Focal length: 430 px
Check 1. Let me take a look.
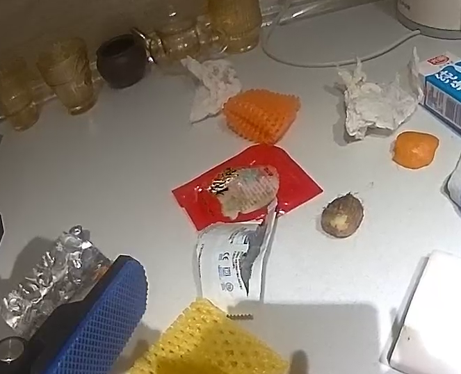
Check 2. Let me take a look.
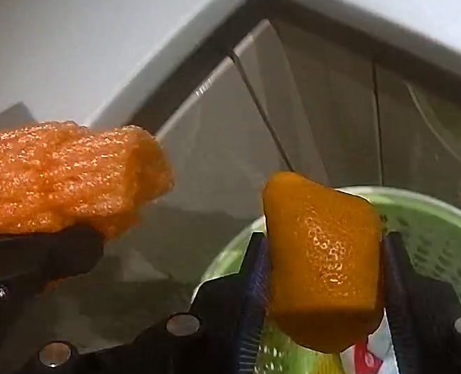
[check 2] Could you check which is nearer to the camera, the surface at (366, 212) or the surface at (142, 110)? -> the surface at (366, 212)
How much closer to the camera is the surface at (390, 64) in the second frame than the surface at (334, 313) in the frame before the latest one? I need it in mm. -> 95 millimetres
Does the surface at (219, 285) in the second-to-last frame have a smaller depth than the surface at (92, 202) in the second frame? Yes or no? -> no
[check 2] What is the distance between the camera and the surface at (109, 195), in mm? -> 109 millimetres
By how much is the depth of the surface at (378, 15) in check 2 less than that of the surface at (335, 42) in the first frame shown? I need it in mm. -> 396 millimetres
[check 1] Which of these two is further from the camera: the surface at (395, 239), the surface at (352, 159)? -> the surface at (352, 159)
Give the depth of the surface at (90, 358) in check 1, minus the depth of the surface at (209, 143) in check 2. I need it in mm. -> -212 millimetres
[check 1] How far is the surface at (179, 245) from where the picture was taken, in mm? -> 391 millimetres
